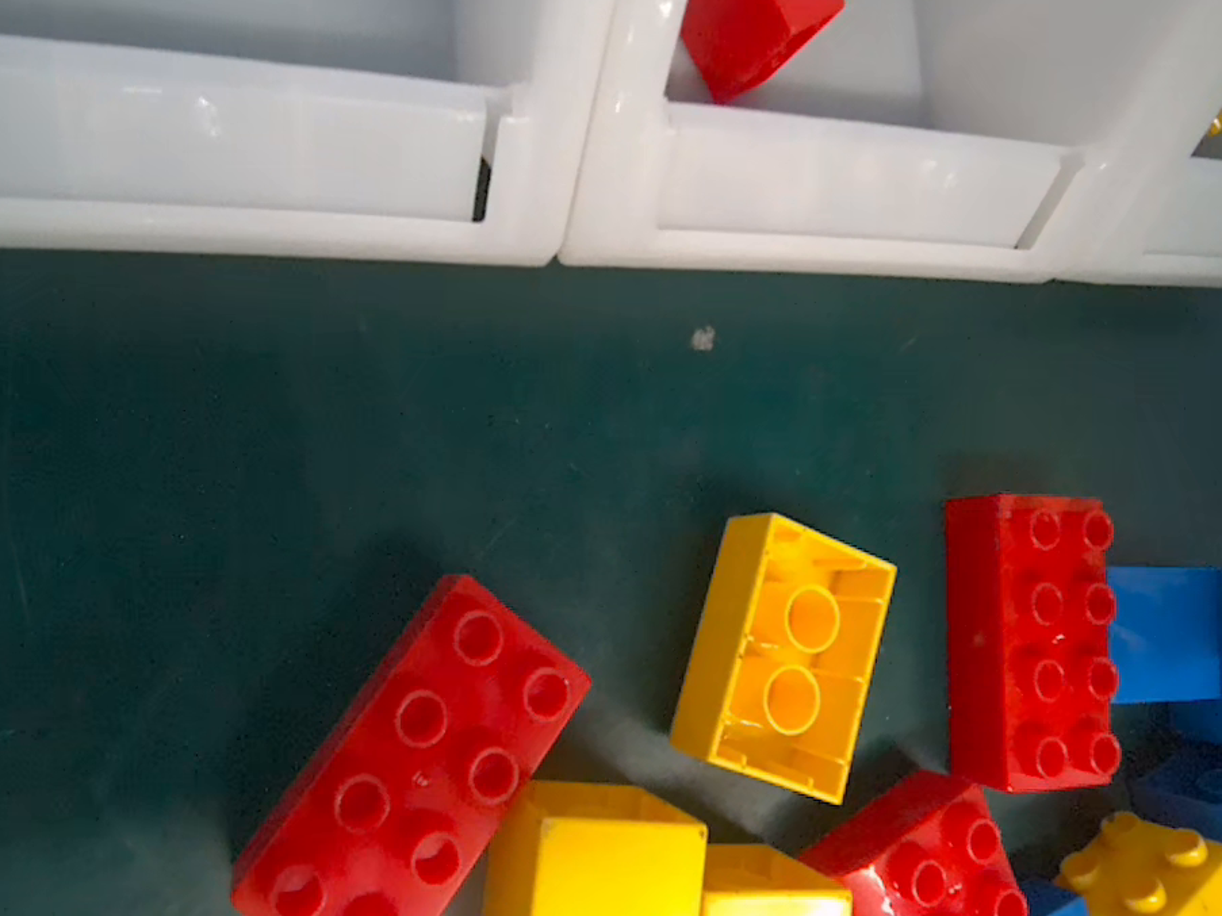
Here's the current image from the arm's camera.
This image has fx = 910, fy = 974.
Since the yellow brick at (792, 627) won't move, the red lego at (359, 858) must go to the right in the image to meet it.
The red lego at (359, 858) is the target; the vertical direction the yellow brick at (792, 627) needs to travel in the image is down.
